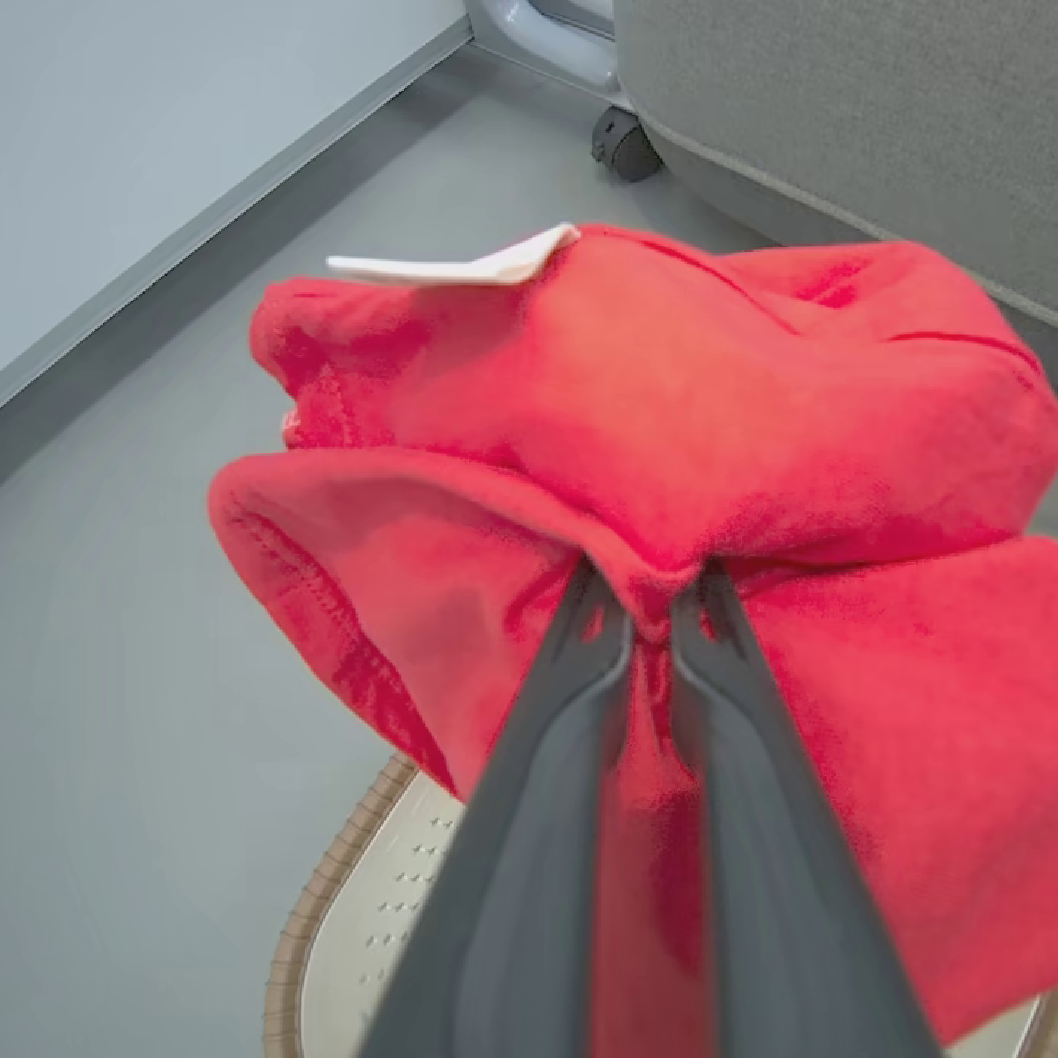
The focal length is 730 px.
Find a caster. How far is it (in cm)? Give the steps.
Location: (623, 143)
Opposite edges: (602, 115), (640, 181)
Span in the image = sqrt((640 - 602)**2 + (181 - 115)**2) = 76 px
Physical span ~ 6.5 cm
Distance from the camera = focal length * physical span / span in the image = 730 * 6.5 / 76 = 62.4 cm
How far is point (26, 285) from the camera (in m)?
0.452
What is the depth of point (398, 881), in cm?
28.6
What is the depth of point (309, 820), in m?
0.428
